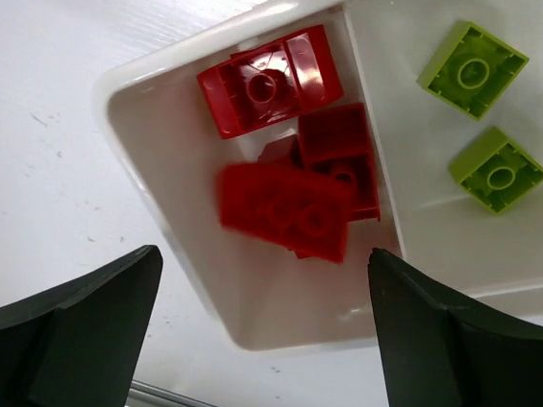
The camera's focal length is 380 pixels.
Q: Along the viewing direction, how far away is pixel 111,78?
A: Roughly 12.6 centimeters
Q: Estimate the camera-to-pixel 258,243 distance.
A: Roughly 21.9 centimeters
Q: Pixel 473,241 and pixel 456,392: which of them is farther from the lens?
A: Pixel 473,241
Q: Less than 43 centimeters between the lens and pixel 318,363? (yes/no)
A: Yes
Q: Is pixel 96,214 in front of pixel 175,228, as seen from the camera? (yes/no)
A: No
